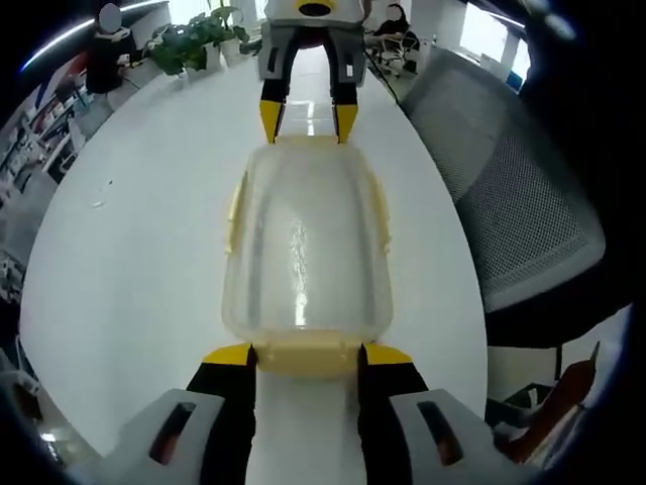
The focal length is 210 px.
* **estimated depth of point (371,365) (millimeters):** 84
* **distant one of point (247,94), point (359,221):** point (247,94)
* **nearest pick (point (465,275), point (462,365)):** point (462,365)
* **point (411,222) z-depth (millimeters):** 222
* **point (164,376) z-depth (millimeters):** 145
